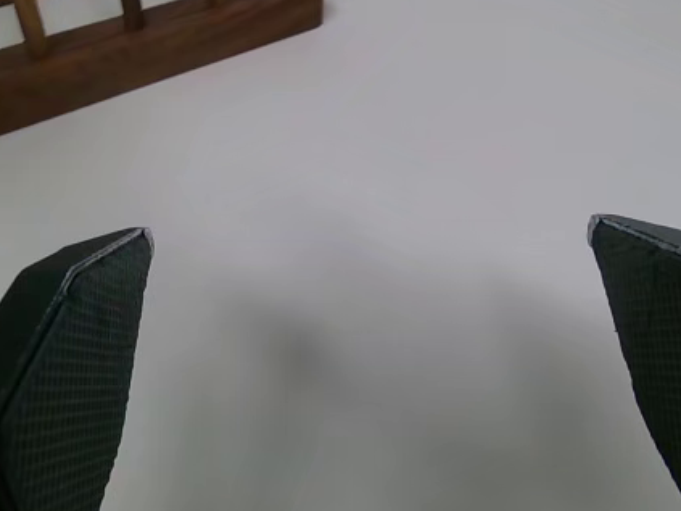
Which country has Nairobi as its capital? Nairobi is the capital of Kenya.
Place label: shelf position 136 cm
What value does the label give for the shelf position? 136 cm
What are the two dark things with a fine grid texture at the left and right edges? Gripper fingers
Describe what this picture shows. A pale, nearly empty surface seen between two dark, textured gripper fingers, with part of a brown wooden object with rods at the top left.
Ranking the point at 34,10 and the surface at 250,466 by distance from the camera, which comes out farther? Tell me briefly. The point at 34,10.
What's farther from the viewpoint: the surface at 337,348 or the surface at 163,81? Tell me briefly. The farther one is the surface at 163,81.
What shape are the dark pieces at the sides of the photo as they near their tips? They taper, getting narrower toward their tips.
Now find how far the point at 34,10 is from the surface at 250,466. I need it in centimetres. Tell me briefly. Close to 17 cm.
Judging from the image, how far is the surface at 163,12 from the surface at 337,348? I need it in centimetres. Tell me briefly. Straight line: 17 cm.
